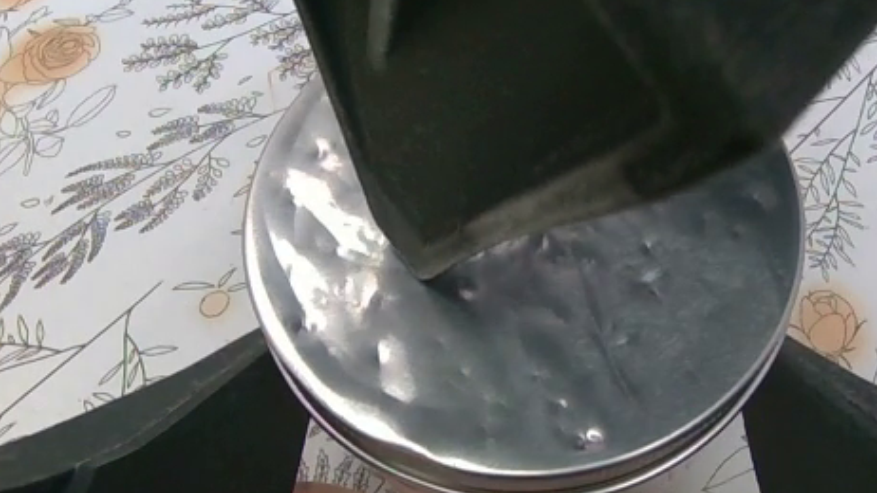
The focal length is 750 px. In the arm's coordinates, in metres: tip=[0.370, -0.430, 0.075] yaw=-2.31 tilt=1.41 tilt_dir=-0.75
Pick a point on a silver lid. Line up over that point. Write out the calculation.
Silver lid: at (566, 355)
Spot straight below the gripper: (523, 420)
Offset right in the image ≈ 0.005 m
Offset up in the image ≈ -0.024 m (as if seen from straight overhead; perspective puts the point's pixel above the landing spot)
Image right, in the arm's axes = (cos(yaw), sin(yaw)) = (cos(-2.31), sin(-2.31)) = (-0.674, -0.739)
Image up, in the arm's axes = (-sin(yaw), cos(yaw)) = (0.739, -0.674)
Move = offset right · image right + offset up · image up = 0.005 · (-0.674, -0.739) + (-0.024) · (0.739, -0.674) = (-0.021, 0.012) m
New position = tip + move = (0.370, -0.430) + (-0.021, 0.012) = (0.349, -0.418) m
Length of the move = √((-0.021)² + 0.012²) = 0.024 m
Lined up already (within 0.02 m)? 0.024 ≥ 0.02, so no
